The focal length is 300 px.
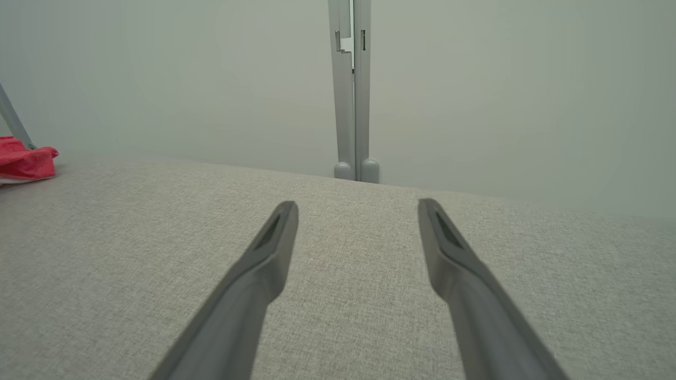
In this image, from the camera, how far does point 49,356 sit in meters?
0.175

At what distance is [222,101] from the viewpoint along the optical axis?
652mm

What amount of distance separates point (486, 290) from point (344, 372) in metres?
0.117

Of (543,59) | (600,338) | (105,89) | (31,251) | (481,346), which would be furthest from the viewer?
(105,89)

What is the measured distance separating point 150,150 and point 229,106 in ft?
0.913

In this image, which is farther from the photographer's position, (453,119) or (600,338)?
(453,119)

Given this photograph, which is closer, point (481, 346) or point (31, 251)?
point (481, 346)

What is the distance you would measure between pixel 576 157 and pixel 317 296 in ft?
1.919

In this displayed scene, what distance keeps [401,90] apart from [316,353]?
0.500 m

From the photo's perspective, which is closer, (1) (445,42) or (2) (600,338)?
(2) (600,338)

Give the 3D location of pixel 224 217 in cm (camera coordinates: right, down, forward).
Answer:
(-10.4, 2.5, 28.5)

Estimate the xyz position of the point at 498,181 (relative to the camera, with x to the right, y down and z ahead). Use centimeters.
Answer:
(32.7, -1.8, 60.4)

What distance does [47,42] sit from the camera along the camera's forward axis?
26.53 inches

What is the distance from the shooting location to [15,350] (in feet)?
0.586

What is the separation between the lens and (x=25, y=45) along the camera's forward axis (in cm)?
69.1

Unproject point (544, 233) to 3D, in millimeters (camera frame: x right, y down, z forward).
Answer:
(177, 37, 254)

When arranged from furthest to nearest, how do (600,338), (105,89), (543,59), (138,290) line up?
(105,89), (543,59), (138,290), (600,338)

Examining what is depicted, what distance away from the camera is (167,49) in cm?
61.8

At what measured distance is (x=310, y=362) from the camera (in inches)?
6.49

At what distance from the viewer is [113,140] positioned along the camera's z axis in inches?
30.87

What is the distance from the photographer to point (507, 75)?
50.4 cm

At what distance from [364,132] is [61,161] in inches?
19.59

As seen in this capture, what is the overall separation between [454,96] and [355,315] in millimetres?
479
